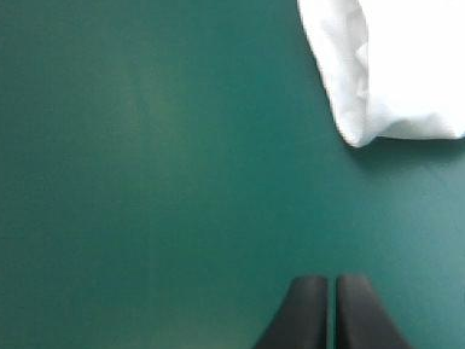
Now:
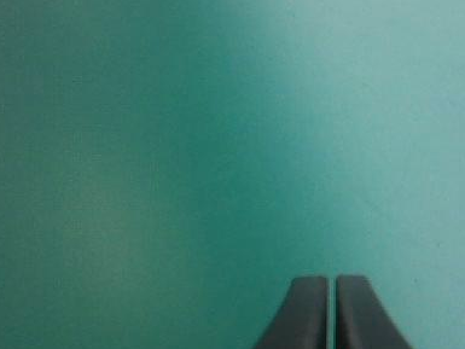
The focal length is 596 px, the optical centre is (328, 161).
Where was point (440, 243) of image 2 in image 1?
out of view
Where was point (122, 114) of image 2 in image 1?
[252, 77]
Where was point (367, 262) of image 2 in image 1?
[429, 209]
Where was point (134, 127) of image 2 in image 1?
[262, 89]
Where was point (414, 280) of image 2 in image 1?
[460, 225]
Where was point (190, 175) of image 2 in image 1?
[304, 132]
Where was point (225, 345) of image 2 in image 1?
[329, 254]
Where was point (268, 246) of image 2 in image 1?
[360, 190]
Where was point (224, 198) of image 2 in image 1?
[329, 152]
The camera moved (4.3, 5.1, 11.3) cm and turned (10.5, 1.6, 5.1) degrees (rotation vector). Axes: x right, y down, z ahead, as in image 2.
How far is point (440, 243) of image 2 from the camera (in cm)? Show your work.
In image 1: out of view, so can't triangulate
Depth by eye ≈ 26.0 cm
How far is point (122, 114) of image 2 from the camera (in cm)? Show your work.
In image 1: (252, 77)
Lens distortion: small
Corrected for the turn = (252, 77) rotated by (-10.5, -1.6, -5.1) degrees = (233, 194)
Parallax in x = 233 - 122 = 111 px
Pixels from centre = 233 - 328 = -95 px
Depth = (focal length · move right - pixels from centre · move ahead) / parallax = (596 · 4.3 - (-95) · 11.3) / 111 = (2562.8 - (-1073.5)) / 111 = 3636.3 / 111 = 32.8 cm
